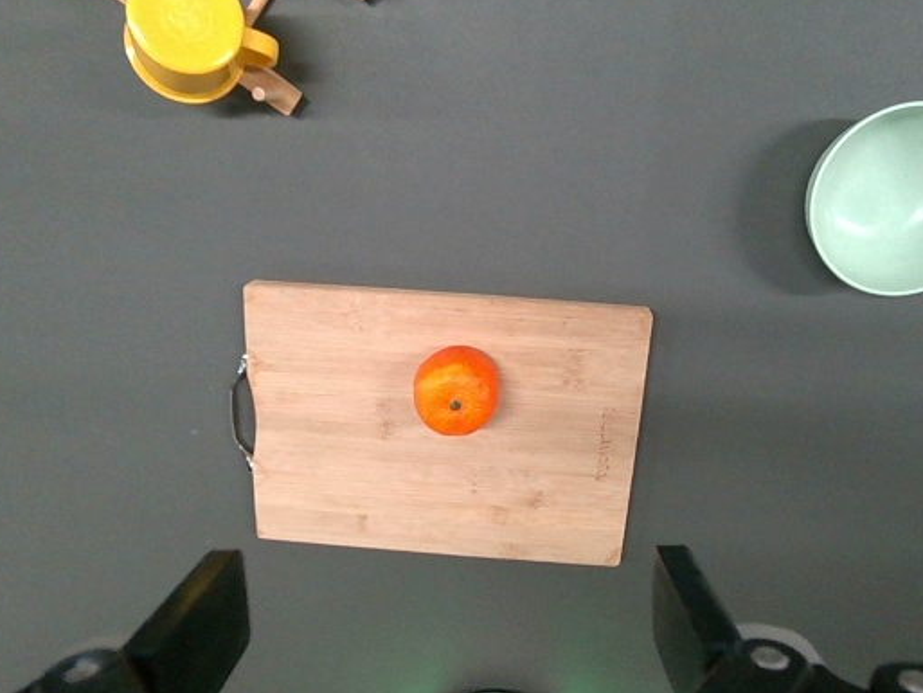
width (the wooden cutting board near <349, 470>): 321 mm
